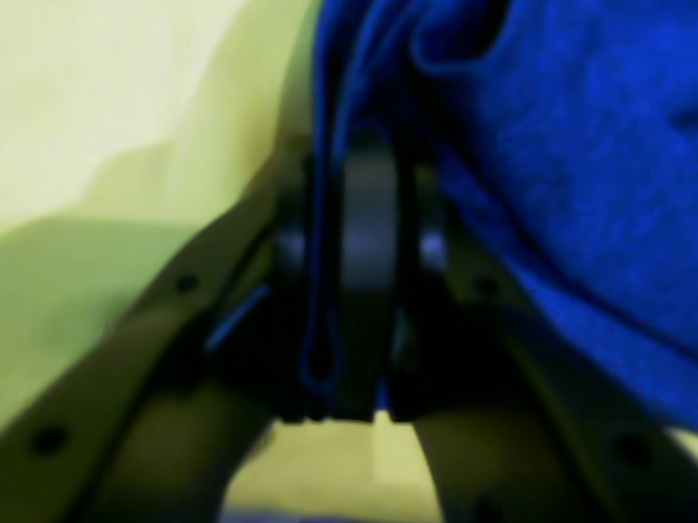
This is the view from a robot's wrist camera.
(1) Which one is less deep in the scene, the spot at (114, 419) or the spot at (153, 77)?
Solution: the spot at (114, 419)
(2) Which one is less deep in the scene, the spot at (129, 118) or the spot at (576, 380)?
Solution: the spot at (576, 380)
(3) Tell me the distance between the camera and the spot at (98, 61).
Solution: 4.2 inches
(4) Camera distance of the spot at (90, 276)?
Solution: 4.7 inches
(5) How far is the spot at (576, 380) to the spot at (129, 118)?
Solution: 3.3 inches
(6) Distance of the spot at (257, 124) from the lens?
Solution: 4.8 inches
